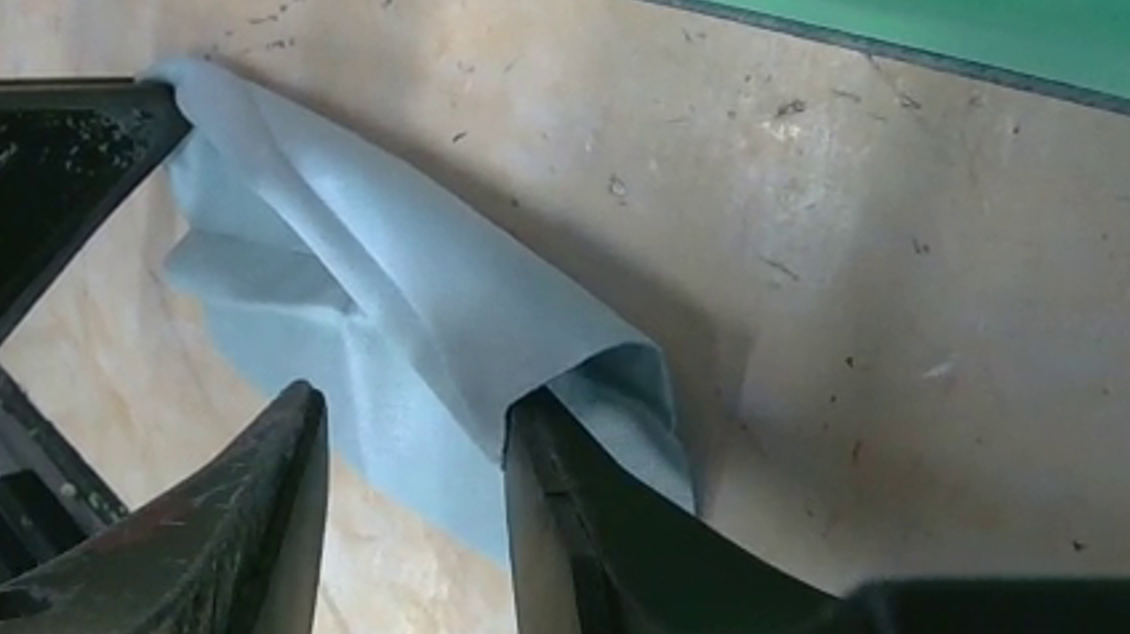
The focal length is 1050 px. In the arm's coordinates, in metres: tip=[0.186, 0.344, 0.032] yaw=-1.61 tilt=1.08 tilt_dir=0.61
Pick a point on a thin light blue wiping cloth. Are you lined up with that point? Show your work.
Thin light blue wiping cloth: pixel (350, 278)
Going straight down, the gripper lands at: (459, 393)
Gap right in the image ≈ -0.026 m
Gap up in the image ≈ 0.015 m
Image right, in the arm's axes = (cos(yaw), sin(yaw)) = (cos(-1.61), sin(-1.61)) = (-0.039, -0.999)
Image up, in the arm's axes = (-sin(yaw), cos(yaw)) = (0.999, -0.039)
Move = gap right * image right + gap up * image up = -0.026 * (-0.039, -0.999) + 0.015 * (0.999, -0.039) = (0.016, 0.025) m
Goal = tip + move = (0.186, 0.344) + (0.016, 0.025) = (0.202, 0.369) m
Distance to move = sqrt(0.016^2 + 0.025^2) = 0.030 m
Lined up (within 0.02 m)? 0.030 >= 0.02, so no
